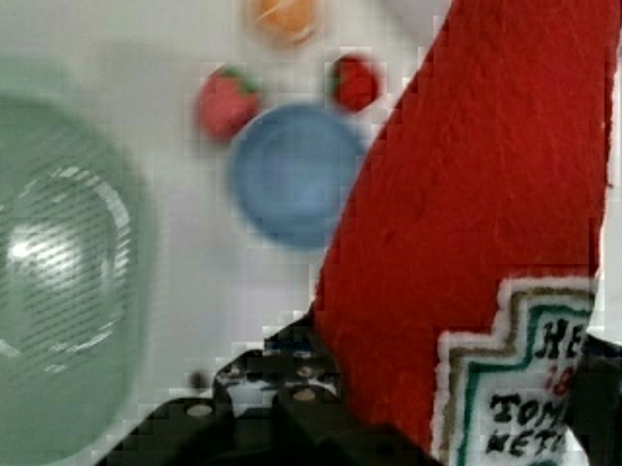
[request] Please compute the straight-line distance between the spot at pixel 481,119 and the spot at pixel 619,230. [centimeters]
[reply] 42.3cm
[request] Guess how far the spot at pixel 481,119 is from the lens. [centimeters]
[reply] 11.4cm
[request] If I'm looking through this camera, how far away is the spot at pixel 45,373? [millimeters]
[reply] 439mm
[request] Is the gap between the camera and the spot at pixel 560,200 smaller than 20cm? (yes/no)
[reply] Yes
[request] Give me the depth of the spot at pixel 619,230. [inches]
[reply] 18.9in
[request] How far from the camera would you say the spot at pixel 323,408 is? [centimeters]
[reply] 10.5cm
